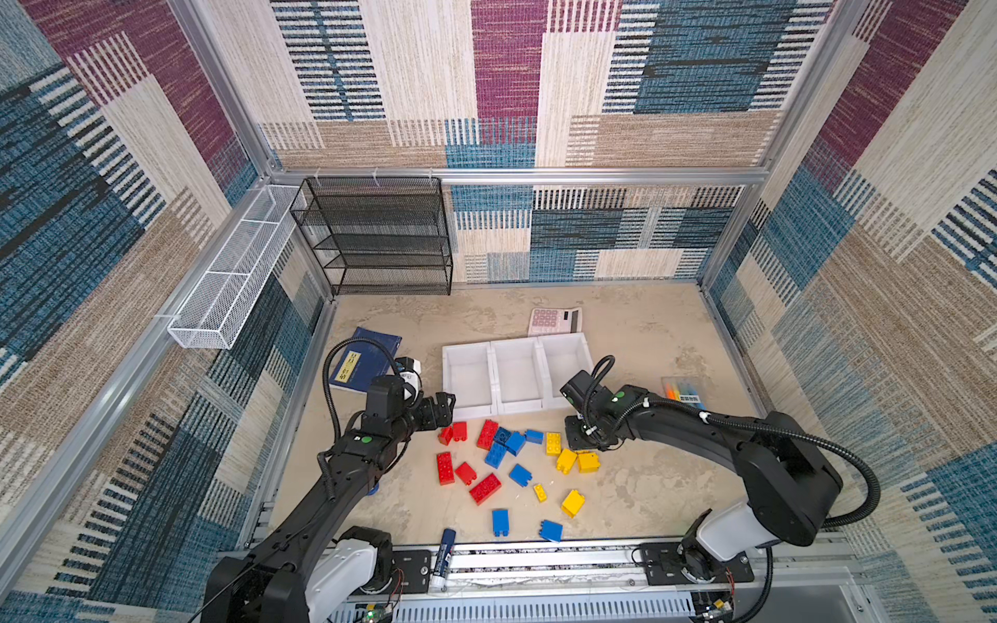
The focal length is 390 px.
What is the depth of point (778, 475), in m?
0.443
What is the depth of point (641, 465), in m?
0.875
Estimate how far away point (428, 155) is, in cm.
93.9
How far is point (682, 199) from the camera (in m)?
1.047
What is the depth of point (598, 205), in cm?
106.6
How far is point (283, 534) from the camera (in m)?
0.452
